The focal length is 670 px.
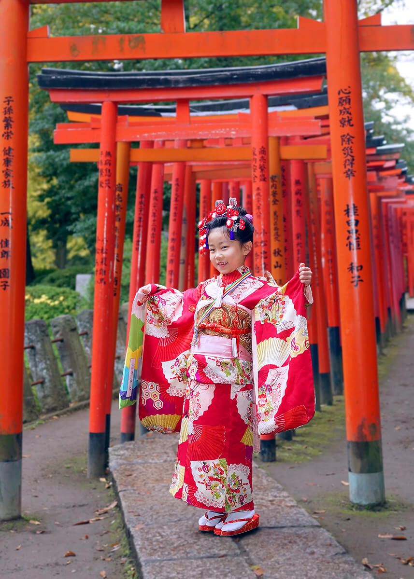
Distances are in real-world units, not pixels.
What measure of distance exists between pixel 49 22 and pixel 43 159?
3.20 metres

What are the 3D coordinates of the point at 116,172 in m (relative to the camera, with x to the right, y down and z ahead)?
(-0.86, -1.11, 6.27)

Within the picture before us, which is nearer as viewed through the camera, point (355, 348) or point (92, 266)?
point (355, 348)

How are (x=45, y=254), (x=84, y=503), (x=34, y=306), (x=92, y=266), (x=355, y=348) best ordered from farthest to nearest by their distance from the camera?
(x=45, y=254)
(x=92, y=266)
(x=34, y=306)
(x=84, y=503)
(x=355, y=348)

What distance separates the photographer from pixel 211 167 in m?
9.12

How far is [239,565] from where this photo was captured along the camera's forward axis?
3305mm

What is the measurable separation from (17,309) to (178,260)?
12.8 ft

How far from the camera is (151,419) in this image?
4.03 meters

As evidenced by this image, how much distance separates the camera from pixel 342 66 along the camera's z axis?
455 centimetres

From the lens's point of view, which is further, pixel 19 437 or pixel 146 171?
pixel 146 171

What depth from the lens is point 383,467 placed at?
5.82 metres

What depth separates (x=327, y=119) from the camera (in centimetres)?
783

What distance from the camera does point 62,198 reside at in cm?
1862

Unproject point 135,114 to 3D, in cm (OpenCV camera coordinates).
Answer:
(-80, -197, 750)

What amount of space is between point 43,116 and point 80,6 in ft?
8.97

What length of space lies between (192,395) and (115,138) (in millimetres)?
3292

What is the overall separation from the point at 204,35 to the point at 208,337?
2.28m

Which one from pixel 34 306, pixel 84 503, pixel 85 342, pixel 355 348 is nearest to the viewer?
pixel 355 348

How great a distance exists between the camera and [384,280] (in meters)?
14.4

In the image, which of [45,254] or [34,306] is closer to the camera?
[34,306]

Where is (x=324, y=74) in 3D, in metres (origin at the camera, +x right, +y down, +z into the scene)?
(1.02, -1.87, 5.80)

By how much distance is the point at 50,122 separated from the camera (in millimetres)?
16047

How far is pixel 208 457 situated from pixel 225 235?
1.25m
